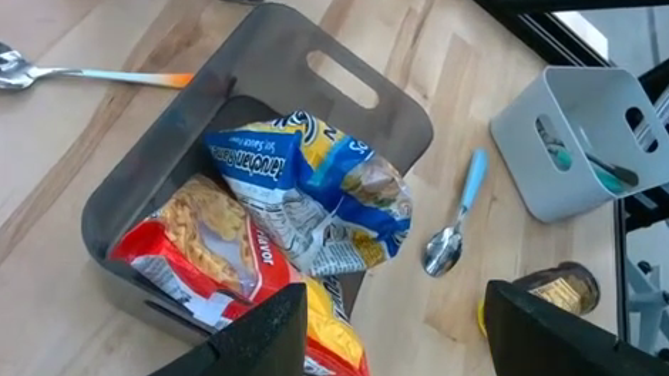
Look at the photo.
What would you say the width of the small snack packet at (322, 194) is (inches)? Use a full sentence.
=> To grasp the small snack packet at (322, 194), the gripper must open about 3.8 in.
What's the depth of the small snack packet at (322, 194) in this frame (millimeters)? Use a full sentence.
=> From the lens, the small snack packet at (322, 194) is about 221 mm away.
